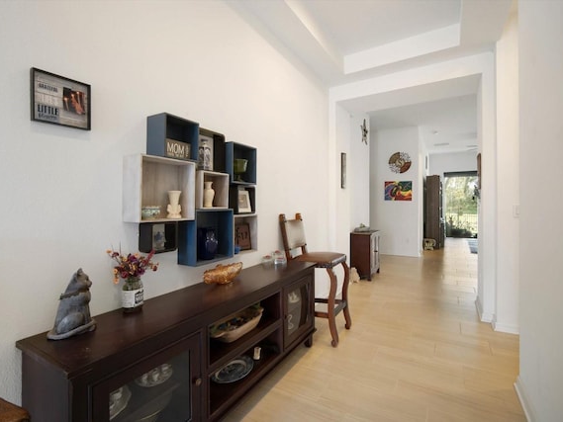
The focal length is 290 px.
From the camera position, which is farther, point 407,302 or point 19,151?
point 407,302

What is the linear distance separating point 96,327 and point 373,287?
12.2 ft

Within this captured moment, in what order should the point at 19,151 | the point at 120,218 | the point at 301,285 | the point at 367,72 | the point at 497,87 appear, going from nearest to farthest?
the point at 19,151, the point at 120,218, the point at 301,285, the point at 497,87, the point at 367,72

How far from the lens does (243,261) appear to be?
7.84ft

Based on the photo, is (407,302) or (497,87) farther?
(407,302)

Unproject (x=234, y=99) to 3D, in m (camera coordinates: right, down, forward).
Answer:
(-0.37, -0.87, 2.28)

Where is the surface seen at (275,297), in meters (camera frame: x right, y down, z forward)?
(-0.04, 0.61, 2.03)

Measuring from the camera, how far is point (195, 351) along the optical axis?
1359 millimetres

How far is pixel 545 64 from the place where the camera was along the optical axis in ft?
4.15

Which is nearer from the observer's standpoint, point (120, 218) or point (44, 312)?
point (44, 312)

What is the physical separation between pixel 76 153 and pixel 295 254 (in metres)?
2.20

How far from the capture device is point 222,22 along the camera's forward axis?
217 cm

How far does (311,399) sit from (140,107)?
2019mm

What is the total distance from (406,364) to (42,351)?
224 cm

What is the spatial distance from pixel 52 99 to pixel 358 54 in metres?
3.20

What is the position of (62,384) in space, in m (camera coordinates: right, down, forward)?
(-0.68, 0.55, 0.93)

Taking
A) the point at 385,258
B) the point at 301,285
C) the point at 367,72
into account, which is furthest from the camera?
the point at 385,258

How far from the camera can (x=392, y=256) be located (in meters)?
6.57

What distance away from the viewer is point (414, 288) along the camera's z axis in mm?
4144

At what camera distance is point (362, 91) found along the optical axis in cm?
369

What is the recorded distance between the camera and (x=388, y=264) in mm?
5743

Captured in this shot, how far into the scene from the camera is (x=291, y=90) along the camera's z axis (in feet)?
10.0

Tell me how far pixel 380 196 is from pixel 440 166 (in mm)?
4460
